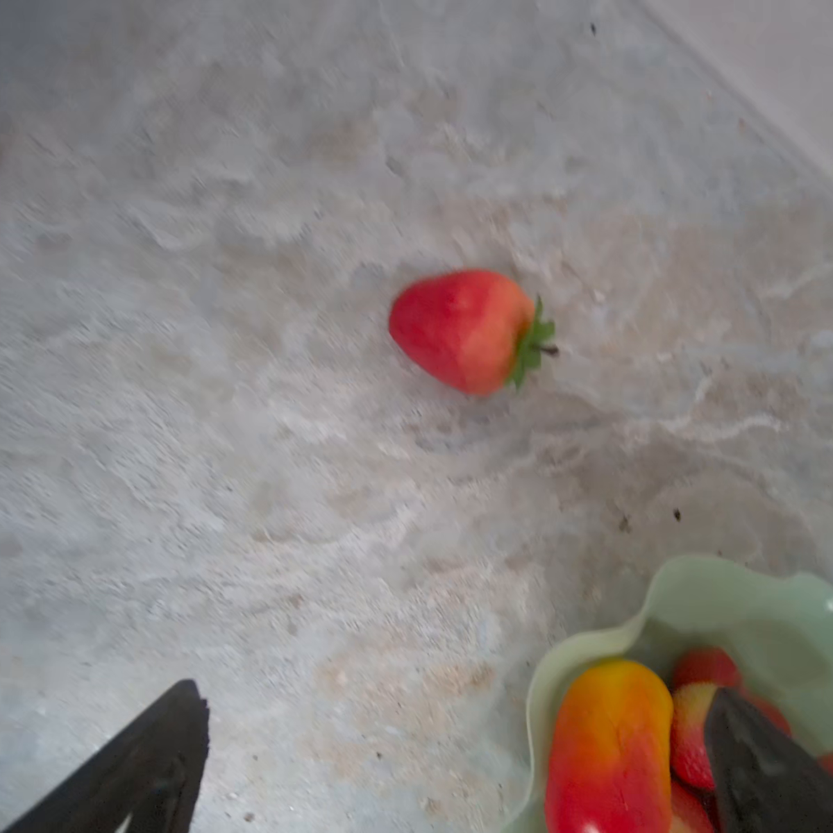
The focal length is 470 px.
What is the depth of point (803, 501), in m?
0.299
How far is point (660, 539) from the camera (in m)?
0.274
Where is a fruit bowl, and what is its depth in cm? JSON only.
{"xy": [811, 657], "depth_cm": 23.9}
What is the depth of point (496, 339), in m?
0.218
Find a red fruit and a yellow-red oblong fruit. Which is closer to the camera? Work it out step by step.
Red fruit: at (468, 327), depth ~ 21.6 cm
Yellow-red oblong fruit: at (607, 788), depth ~ 17.1 cm
Compare the depths: 17.1 < 21.6
Closer: yellow-red oblong fruit
